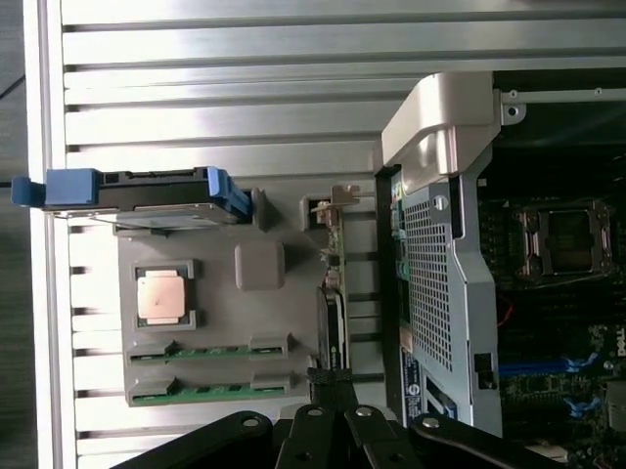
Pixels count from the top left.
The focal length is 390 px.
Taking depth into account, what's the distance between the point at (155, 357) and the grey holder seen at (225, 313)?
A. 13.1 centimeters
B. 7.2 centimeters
B
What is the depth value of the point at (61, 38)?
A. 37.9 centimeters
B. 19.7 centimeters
A
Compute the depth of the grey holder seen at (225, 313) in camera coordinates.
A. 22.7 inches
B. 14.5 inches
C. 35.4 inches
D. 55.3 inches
B
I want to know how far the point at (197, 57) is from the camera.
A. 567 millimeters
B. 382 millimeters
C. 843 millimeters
B
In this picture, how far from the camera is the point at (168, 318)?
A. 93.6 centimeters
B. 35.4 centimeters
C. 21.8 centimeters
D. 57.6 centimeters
B
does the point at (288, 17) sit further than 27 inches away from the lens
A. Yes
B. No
B
